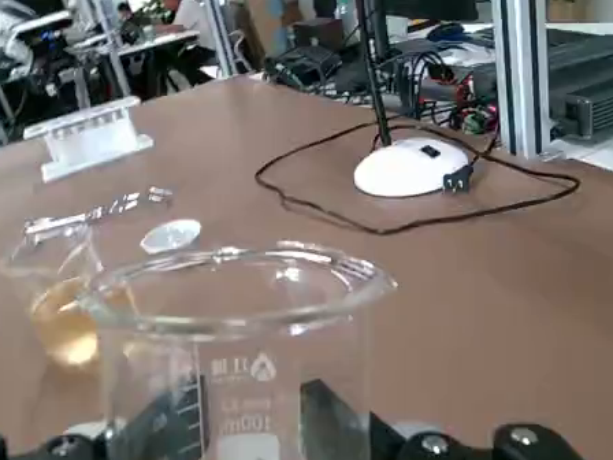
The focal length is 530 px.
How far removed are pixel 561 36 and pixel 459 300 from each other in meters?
0.78

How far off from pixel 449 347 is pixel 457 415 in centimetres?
6.2

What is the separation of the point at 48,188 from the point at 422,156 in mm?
695

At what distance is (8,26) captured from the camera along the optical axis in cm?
103.9

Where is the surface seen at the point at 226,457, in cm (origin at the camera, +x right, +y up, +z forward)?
(-1.5, -4.2, 10.0)

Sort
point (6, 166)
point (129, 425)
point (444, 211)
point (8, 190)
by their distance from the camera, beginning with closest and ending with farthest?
point (129, 425), point (444, 211), point (8, 190), point (6, 166)

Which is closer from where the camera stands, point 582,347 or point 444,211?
point 582,347

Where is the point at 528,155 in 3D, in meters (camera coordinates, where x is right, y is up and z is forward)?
(0.256, 0.087, 0.615)

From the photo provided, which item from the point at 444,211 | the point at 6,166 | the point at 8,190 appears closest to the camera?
the point at 444,211

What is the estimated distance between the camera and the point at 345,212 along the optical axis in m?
0.60

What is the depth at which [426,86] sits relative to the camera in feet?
3.18

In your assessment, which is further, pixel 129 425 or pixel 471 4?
pixel 471 4

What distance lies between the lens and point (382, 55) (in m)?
1.28

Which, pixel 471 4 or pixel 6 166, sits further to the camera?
pixel 6 166

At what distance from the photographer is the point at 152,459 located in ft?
0.33

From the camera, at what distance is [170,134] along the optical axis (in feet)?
3.67

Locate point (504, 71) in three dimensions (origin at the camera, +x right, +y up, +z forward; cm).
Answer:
(22.2, 17.8, 59.0)

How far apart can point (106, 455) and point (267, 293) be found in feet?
0.17

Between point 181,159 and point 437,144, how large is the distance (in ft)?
1.56

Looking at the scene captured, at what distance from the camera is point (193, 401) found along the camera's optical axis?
9.9 cm

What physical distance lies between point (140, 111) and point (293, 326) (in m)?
1.44

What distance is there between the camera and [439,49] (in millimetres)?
1268

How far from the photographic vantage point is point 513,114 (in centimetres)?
60.5
